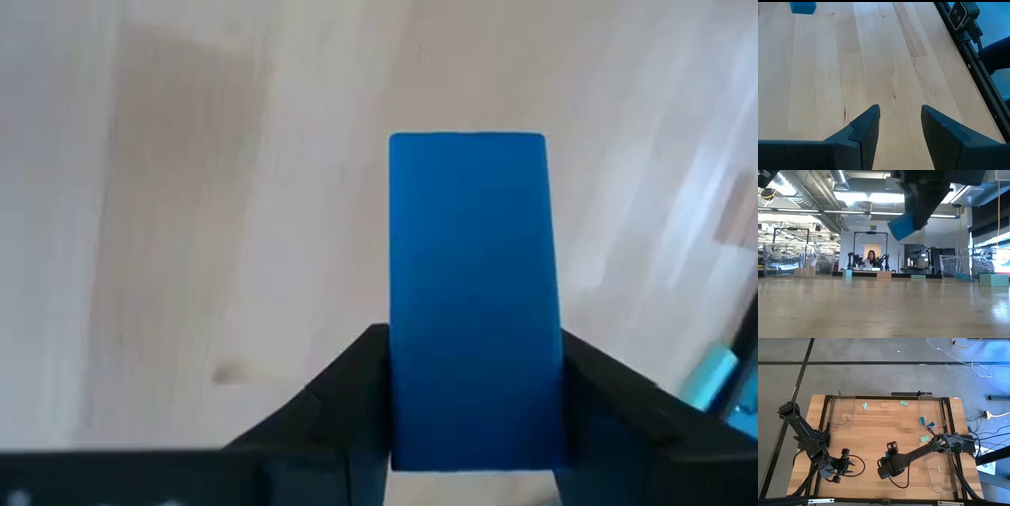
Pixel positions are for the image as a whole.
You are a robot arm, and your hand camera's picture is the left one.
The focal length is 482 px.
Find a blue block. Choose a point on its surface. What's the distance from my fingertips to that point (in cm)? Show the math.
Where the fingertips would meet: at (454, 347), depth ≈ 10.9 cm
Blue block: at (472, 297), depth ≈ 8.5 cm
Ahead = object depth - fingertip depth = 8.5 - 10.9 = -2.4 cm
Right of the fingertips ≈ 0.1 cm
Down from the fingertips ≈ -1.3 cm
Distance = √(ahead² + right² + down²) = √((-2.4)² + 0.1² + (-1.3)²) = 2.7 cm
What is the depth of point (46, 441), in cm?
17.5
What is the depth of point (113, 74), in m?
0.148
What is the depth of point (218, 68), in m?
0.162
